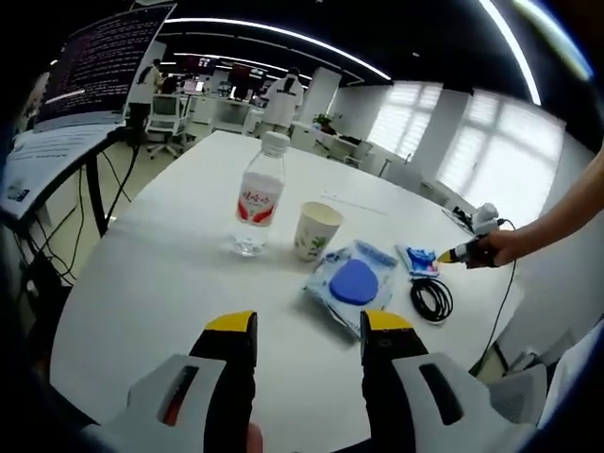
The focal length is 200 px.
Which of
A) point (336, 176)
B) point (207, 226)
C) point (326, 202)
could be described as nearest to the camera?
point (207, 226)

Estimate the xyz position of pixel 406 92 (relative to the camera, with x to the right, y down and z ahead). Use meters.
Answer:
(2.191, -3.000, 3.343)

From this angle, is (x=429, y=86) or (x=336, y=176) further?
(x=429, y=86)

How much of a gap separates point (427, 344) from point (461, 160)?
10.051ft

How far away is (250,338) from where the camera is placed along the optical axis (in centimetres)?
8.2

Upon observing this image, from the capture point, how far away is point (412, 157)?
10.266 feet

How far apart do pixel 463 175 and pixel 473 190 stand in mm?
286

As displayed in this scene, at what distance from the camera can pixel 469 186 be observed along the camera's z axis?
2070mm

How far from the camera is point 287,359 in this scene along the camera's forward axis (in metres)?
0.18

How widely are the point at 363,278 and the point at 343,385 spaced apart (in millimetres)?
188

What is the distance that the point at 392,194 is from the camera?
3.386 ft

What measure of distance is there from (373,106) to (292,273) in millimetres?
5512

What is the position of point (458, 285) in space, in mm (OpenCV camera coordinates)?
(444, 178, 451)

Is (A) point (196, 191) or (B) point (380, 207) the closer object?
(A) point (196, 191)

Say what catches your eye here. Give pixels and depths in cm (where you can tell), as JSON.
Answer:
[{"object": "clear plastic water bottle", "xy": [260, 195]}, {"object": "bare white table", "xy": [170, 274], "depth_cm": 20.6}, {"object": "flat transparent pouch", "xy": [372, 254]}, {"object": "coiled black cable", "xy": [431, 298]}, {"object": "paper cup", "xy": [315, 231], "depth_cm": 29.4}]

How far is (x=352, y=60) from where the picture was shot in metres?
3.72

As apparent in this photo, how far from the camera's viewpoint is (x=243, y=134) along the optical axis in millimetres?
2185

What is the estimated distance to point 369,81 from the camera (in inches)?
177.61
